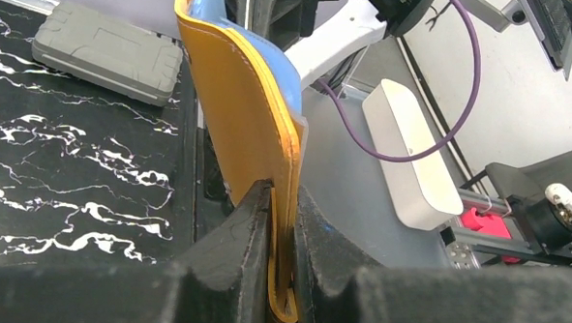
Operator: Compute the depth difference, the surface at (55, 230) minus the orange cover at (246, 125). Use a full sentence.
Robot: From the viewpoint, the surface at (55, 230) is farther than the orange cover at (246, 125) by approximately 349mm.
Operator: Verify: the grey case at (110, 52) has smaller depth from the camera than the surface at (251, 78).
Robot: no
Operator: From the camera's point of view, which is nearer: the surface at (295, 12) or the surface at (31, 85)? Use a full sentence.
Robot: The surface at (295, 12) and the surface at (31, 85) differ in depth, and the closer of them is the surface at (295, 12).
